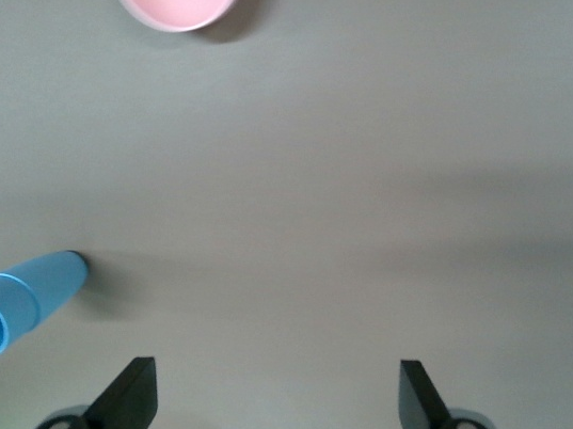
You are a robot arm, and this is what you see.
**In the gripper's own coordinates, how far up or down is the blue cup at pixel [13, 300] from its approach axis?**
5.9 centimetres down

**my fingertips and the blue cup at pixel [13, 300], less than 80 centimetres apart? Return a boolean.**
true

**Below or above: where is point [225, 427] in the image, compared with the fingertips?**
below

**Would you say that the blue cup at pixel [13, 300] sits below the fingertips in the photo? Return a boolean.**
false

